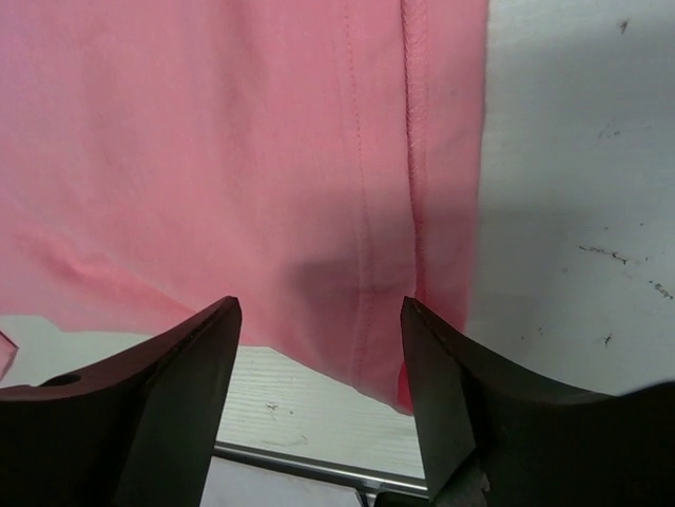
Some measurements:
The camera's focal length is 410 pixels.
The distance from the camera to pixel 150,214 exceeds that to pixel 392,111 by 6 centimetres.
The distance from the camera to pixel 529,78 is 12 centimetres.
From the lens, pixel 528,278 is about 15 centimetres away.
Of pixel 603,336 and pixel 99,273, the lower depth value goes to pixel 603,336.
